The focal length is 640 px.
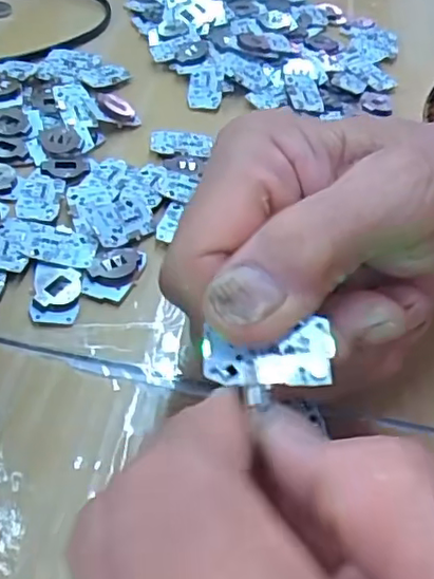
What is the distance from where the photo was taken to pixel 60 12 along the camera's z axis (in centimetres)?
40.1

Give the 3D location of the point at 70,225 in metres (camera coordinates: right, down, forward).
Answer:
(-0.060, -0.026, 0.255)

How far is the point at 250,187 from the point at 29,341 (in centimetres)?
10.3

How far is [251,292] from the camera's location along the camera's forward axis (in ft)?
0.503

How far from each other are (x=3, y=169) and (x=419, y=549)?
22.6 centimetres

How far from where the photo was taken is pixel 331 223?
153 mm

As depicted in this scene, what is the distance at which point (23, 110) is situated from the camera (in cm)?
29.7

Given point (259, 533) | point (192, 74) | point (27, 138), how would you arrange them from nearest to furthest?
1. point (259, 533)
2. point (27, 138)
3. point (192, 74)

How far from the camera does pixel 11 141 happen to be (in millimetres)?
285

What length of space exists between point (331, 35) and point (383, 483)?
357mm

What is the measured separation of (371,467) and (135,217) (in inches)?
6.58

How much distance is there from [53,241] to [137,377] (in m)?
0.067

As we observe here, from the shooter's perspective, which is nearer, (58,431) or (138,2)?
(58,431)

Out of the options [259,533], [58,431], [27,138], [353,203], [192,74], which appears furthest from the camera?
[192,74]

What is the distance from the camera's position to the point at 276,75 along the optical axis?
1.160 feet

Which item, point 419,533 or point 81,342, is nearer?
point 419,533

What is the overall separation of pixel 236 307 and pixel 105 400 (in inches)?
3.18

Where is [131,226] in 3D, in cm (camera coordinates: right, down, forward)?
(-3.5, -2.6, 25.7)

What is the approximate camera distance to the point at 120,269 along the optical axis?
9.52 inches

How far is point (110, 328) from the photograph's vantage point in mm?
230

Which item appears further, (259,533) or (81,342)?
(81,342)

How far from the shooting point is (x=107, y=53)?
0.354 meters

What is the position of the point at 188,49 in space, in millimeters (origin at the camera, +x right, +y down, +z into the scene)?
(-16, -137, 353)
